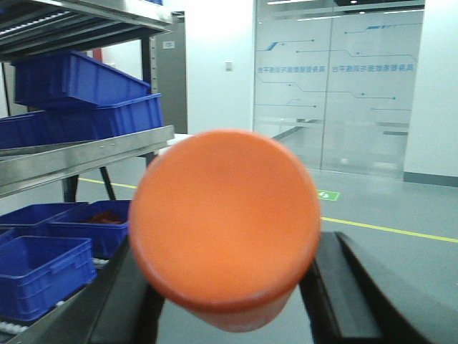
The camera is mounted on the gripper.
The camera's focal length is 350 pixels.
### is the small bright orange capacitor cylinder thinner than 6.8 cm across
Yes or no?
yes

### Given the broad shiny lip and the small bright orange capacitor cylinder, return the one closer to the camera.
That's the small bright orange capacitor cylinder.

